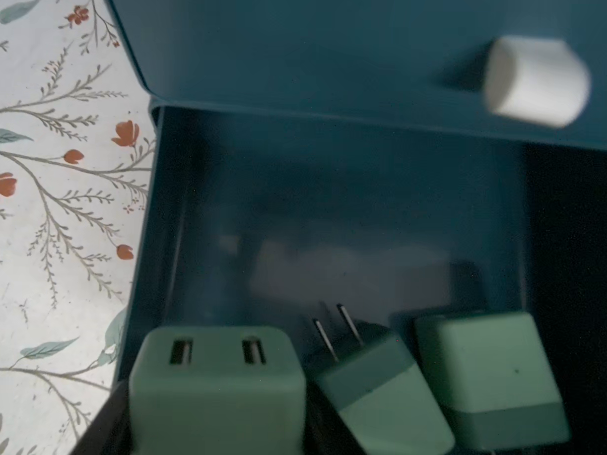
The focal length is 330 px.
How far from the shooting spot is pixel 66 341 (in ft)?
0.47

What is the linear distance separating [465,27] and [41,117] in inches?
7.96

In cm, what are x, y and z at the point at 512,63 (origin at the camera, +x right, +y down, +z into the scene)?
(4.0, -3.1, 7.7)

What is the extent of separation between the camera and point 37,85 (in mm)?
165

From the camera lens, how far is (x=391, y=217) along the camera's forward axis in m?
0.19

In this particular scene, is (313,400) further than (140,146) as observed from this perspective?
No

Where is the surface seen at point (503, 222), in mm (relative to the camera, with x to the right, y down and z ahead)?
(99, -3, 202)

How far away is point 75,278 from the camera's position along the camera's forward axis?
0.15m

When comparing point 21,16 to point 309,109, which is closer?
point 309,109

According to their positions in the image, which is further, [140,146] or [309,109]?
[140,146]

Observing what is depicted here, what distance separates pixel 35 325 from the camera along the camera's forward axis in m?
0.14

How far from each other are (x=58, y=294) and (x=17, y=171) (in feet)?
0.23

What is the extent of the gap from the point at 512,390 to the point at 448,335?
0.091ft

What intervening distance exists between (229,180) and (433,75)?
0.11 m

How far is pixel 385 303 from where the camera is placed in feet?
0.59

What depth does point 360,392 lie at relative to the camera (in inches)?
5.62

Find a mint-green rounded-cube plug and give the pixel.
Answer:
(217, 401)

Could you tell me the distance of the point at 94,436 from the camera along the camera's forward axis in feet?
0.19
